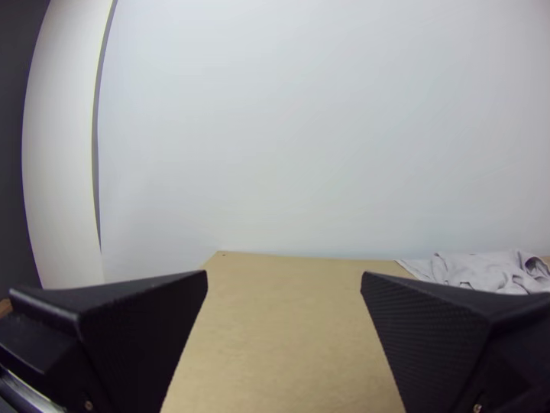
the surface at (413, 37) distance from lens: 464 millimetres.
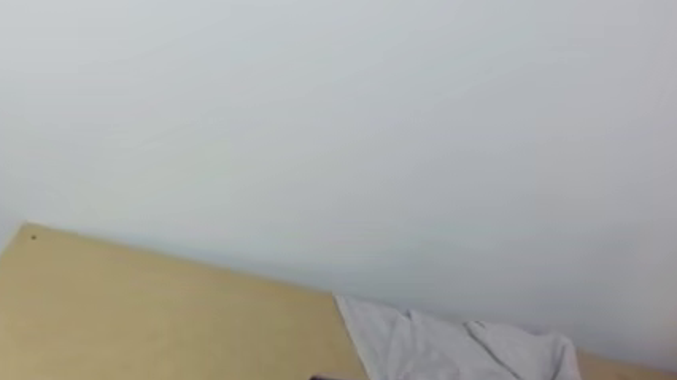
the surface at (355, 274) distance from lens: 699 millimetres.
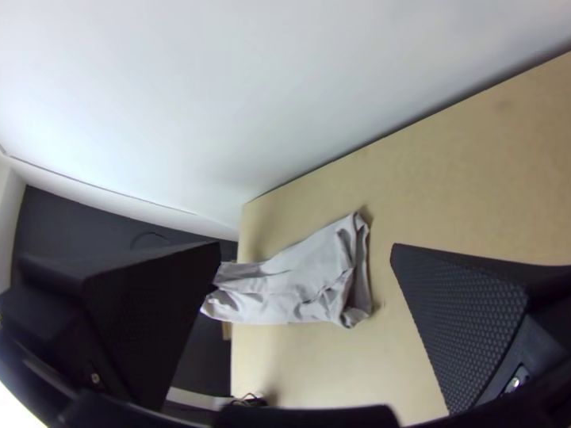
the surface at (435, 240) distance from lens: 363 millimetres.
